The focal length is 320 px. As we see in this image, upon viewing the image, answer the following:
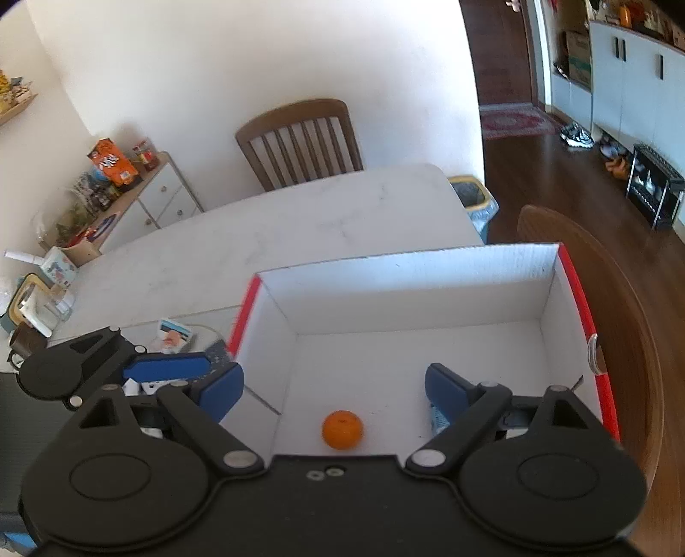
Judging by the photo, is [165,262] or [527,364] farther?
[165,262]

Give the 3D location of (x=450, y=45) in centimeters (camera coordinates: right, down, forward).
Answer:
(41.1, -88.4, 83.2)

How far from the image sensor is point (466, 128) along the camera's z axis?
42.63 inches

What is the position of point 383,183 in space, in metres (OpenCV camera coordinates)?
(0.085, -0.196, 0.543)

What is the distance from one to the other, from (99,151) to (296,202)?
1.048 m

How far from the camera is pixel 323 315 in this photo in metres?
0.341

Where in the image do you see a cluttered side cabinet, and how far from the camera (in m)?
[129, 189], 1.095 m

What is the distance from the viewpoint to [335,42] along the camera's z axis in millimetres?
866

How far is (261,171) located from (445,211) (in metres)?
0.981

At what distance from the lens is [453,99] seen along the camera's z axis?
100.0 cm

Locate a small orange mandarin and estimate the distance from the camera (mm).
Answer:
[343,429], 261 mm

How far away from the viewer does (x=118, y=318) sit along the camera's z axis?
55.0 cm

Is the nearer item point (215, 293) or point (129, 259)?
point (215, 293)

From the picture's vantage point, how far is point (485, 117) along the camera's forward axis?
7.214 ft

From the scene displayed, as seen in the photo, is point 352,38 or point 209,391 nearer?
point 209,391

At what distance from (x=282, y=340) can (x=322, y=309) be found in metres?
0.056

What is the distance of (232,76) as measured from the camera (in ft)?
3.150

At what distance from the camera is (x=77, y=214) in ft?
3.053

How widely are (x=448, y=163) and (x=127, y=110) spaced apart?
1423 millimetres
